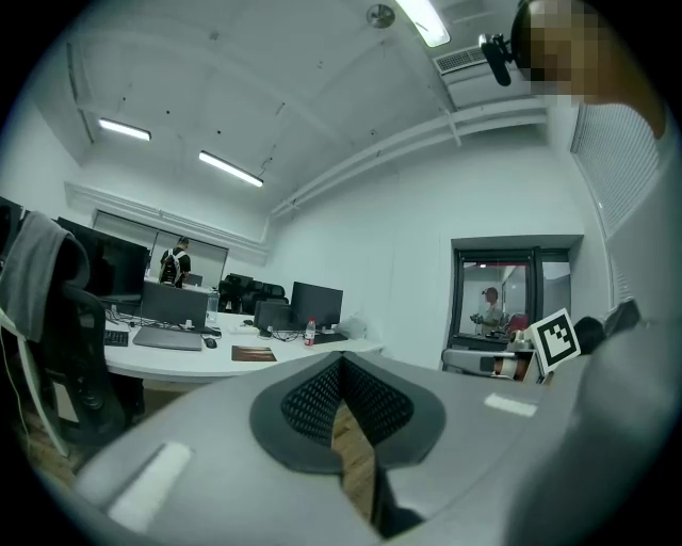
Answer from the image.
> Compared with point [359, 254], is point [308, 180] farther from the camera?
Yes.
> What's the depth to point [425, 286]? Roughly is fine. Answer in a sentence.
The photo places point [425, 286] at a depth of 1.3 m.
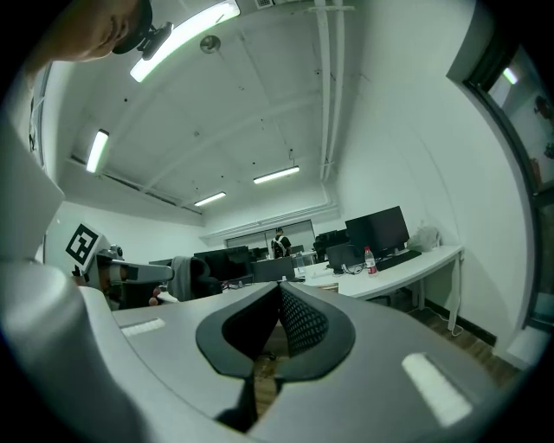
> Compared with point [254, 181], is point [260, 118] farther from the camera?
No.
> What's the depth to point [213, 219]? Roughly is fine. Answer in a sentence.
The photo places point [213, 219] at a depth of 5.2 m.
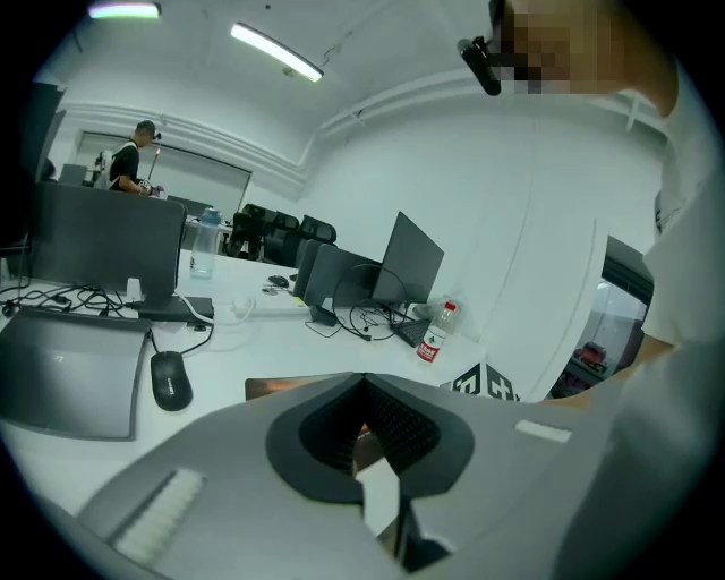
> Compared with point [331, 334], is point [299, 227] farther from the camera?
Yes.
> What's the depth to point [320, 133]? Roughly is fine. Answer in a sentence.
The photo places point [320, 133] at a depth of 2.4 m.
